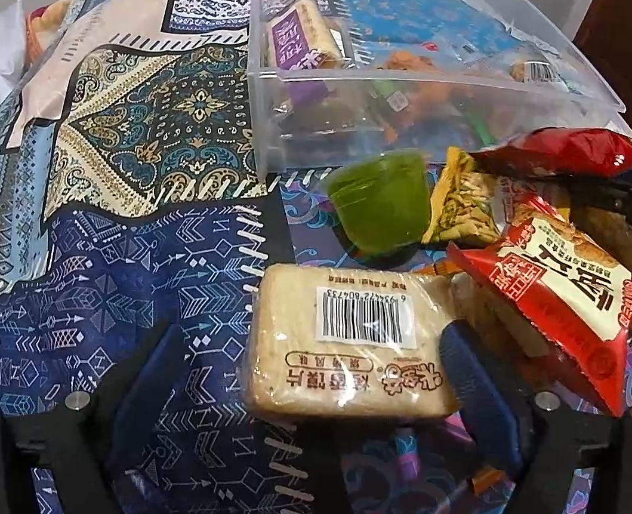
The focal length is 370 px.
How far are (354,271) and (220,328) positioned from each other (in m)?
0.065

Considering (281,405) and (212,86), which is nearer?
(281,405)

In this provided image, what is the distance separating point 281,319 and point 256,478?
0.064m

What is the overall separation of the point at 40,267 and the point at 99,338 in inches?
2.96

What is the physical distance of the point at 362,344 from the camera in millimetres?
120

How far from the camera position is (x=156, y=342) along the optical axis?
3.79 inches

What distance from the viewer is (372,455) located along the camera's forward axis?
0.407 feet

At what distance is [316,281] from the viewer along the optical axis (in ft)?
0.432

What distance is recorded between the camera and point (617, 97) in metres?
0.181

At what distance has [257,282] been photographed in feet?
0.555

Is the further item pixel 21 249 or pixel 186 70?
pixel 186 70

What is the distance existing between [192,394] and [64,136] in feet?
0.665

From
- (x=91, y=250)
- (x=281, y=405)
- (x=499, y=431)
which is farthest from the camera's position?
(x=91, y=250)

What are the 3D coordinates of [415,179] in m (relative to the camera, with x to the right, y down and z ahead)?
(0.046, -0.035, 0.163)

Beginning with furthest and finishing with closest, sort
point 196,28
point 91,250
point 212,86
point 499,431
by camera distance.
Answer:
point 196,28 → point 212,86 → point 91,250 → point 499,431

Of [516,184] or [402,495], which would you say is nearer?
[402,495]

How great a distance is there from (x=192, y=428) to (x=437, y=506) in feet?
0.334

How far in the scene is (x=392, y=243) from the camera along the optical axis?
0.168 meters

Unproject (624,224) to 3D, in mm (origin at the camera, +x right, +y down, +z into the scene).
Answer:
(174, -13, 152)

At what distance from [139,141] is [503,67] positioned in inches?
10.46

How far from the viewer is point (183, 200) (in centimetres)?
19.6

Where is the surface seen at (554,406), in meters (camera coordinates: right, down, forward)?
(0.056, 0.037, 0.069)

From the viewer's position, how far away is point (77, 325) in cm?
14.1
